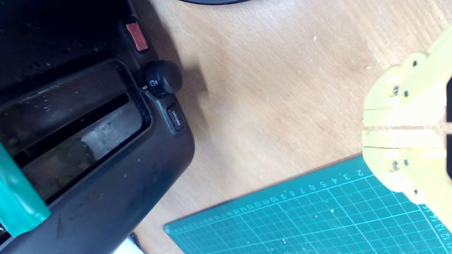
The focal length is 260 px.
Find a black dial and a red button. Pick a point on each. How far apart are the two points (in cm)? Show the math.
Black dial: pixel (162, 78), depth: about 29.5 cm
Red button: pixel (137, 36), depth: about 30.5 cm
Difference in the image plane: about 5.9 cm
Depth difference = 30.5 - 29.5 = 1.0 cm
Straight-line distance = sqrt(difference in the image plane^2 + depth difference^2) = sqrt(5.9^2 + 1.0^2) = 6.0 cm
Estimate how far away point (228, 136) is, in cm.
38.9
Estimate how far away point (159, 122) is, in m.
0.313
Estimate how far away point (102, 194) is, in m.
0.238
